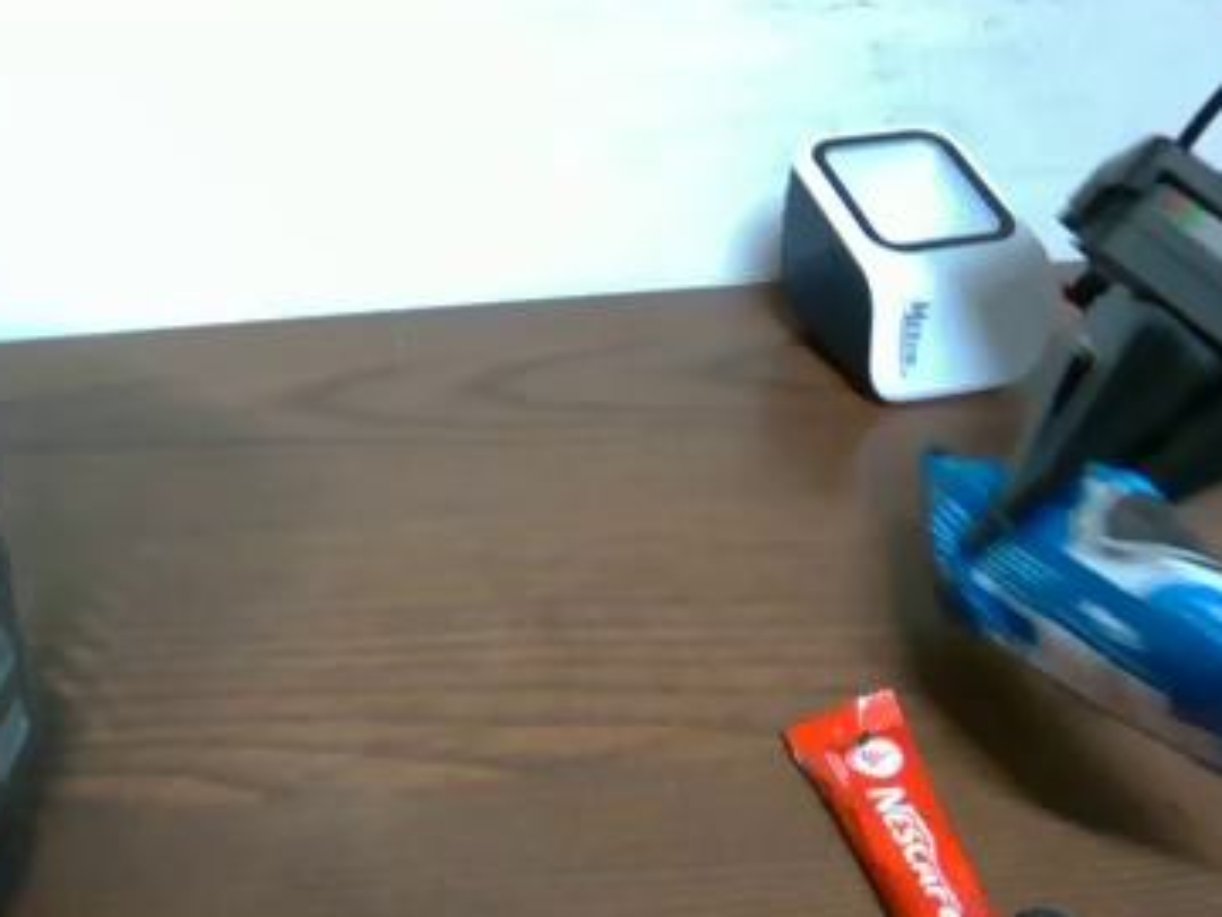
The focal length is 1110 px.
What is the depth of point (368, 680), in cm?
36.3
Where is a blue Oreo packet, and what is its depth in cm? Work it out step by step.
Location: (1098, 589)
Endpoints: (1121, 715), (1215, 561)
Apparent size = sqrt((1215 - 1121)^2 + (715 - 561)^2) = 180 px
Actual size ≈ 4.1 cm
Distance = focal length * actual size / apparent size = 1110 * 4.1 / 180 = 25.3 cm
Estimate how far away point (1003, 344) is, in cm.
47.7
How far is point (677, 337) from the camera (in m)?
0.558
